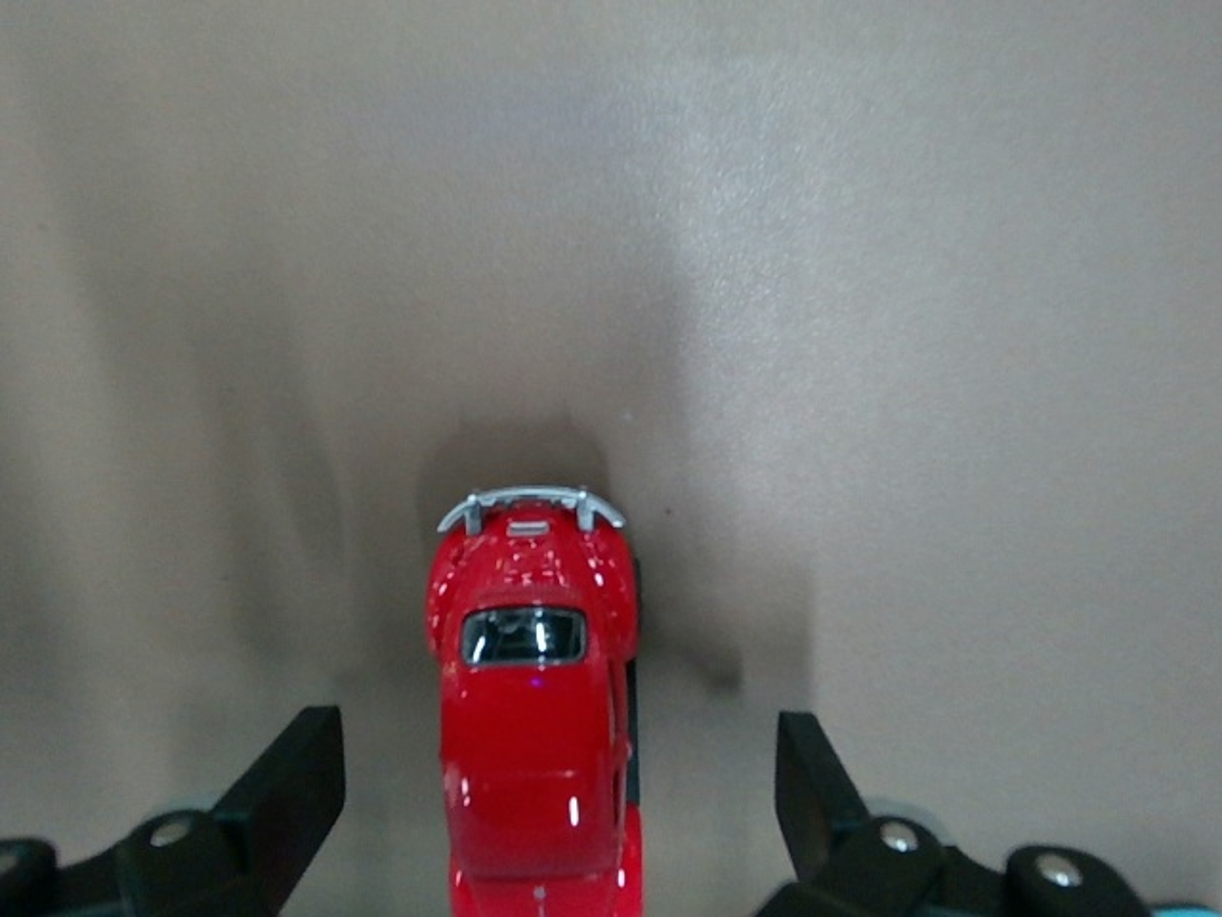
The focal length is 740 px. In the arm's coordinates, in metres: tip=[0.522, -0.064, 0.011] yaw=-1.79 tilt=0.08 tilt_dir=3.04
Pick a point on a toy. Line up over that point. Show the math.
Toy: at (531, 612)
Spot straight below the gripper: (567, 730)
Gap right in the picture ≈ -0.005 m
Gap up in the picture ≈ 0.037 m
Picture right, in the arm's axes = (cos(yaw), sin(yaw)) = (cos(-1.79), sin(-1.79)) = (-0.217, -0.976)
Picture up, in the arm's axes = (-sin(yaw), cos(yaw)) = (0.976, -0.217)
Move = gap right × picture right + gap up × picture up = -0.005 × (-0.217, -0.976) + 0.037 × (0.976, -0.217) = (0.037, -0.003) m
Target = tip + move = (0.522, -0.064) + (0.037, -0.003) = (0.559, -0.067) m
Length of the move = √(0.037² + (-0.003)²) = 0.037 m
Lined up before moving (within 0.02 m)? 0.037 ≥ 0.02, so no
